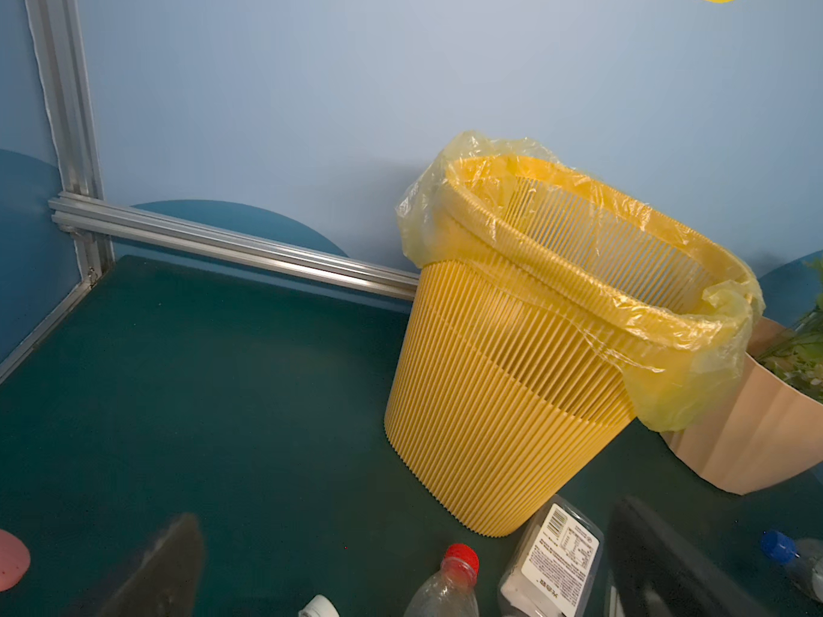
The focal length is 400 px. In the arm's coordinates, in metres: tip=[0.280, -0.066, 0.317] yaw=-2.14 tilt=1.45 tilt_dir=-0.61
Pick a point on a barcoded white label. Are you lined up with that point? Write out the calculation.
Barcoded white label: pixel (563, 550)
Where the gripper would land if lowered vertically: below the picture
Offset right in the picture ≈ 0.249 m
Offset up in the picture ≈ 0.144 m
Picture right, in the arm's axes = (cos(yaw), sin(yaw)) = (cos(-2.14), sin(-2.14)) = (-0.539, -0.842)
Picture up, in the arm's axes = (-sin(yaw), cos(yaw)) = (0.842, -0.539)
Move = offset right × picture right + offset up × picture up = 0.249 × (-0.539, -0.842) + 0.144 × (0.842, -0.539) = (-0.013, -0.287) m
Target = tip + move = (0.280, -0.066) + (-0.013, -0.287) = (0.267, -0.353) m
Distance to move = √((-0.013)² + (-0.287)²) = 0.287 m
Lined up (within 0.02 m)? 0.287 ≥ 0.02, so no
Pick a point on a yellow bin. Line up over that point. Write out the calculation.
Yellow bin: pixel (583, 315)
Where the gripper would land if lowered vertically: below the picture
Offset right in the picture ≈ 0.136 m
Offset up in the picture ≈ 0.160 m
Picture right, in the arm's axes = (cos(yaw), sin(yaw)) = (cos(-2.14), sin(-2.14)) = (-0.539, -0.842)
Picture up, in the arm's axes = (-sin(yaw), cos(yaw)) = (0.842, -0.539)
Move = offset right × picture right + offset up × picture up = 0.136 × (-0.539, -0.842) + 0.160 × (0.842, -0.539) = (0.061, -0.201) m
Target = tip + move = (0.280, -0.066) + (0.061, -0.201) = (0.341, -0.267) m
Distance to move = √(0.061² + (-0.201)²) = 0.210 m
Lined up to begin with (within 0.02 m)? 0.210 ≥ 0.02, so no
